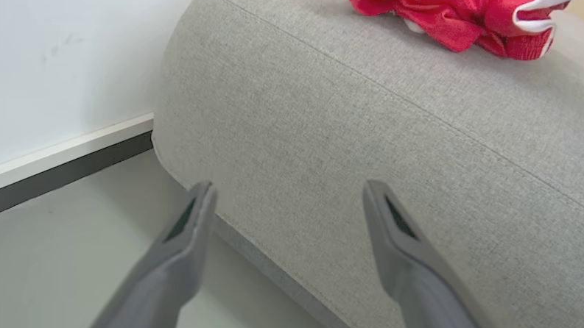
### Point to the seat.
(434, 163)

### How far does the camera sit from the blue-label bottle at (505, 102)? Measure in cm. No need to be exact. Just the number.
not in this picture

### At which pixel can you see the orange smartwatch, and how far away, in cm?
not in this picture

